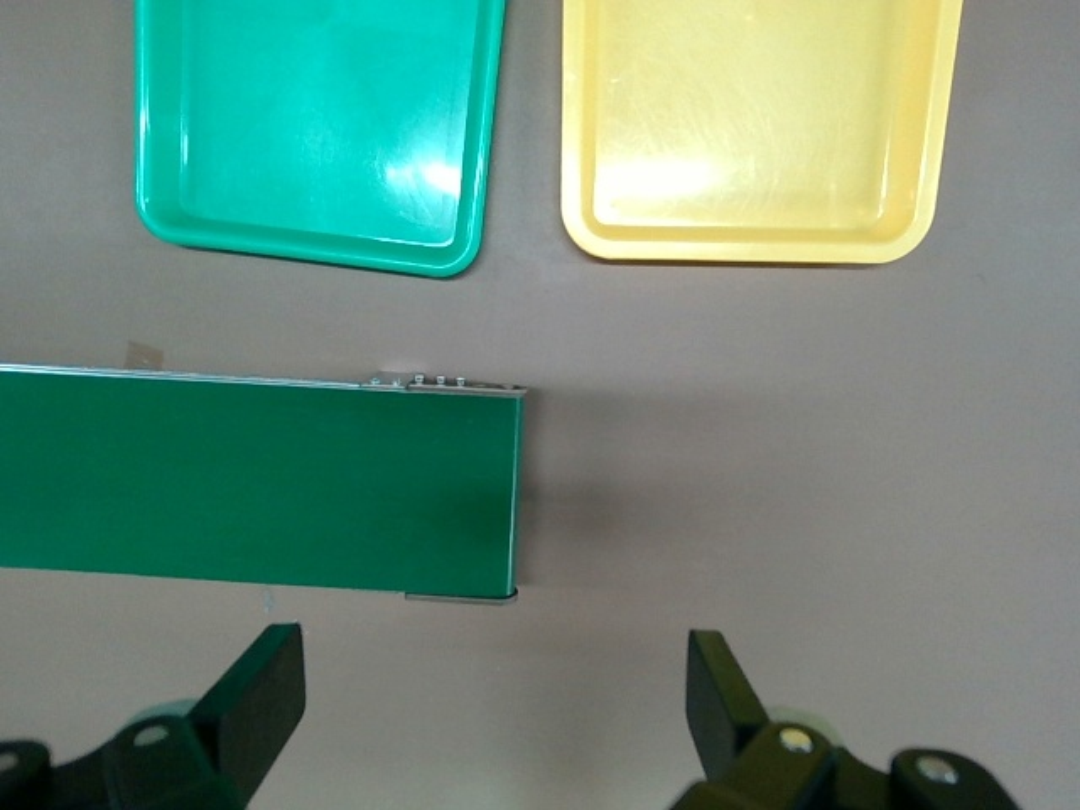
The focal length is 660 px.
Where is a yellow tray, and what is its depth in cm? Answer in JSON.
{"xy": [739, 130], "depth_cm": 47.5}
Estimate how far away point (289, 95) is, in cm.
47.7
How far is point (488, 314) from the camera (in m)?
0.505
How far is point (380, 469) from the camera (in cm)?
46.0
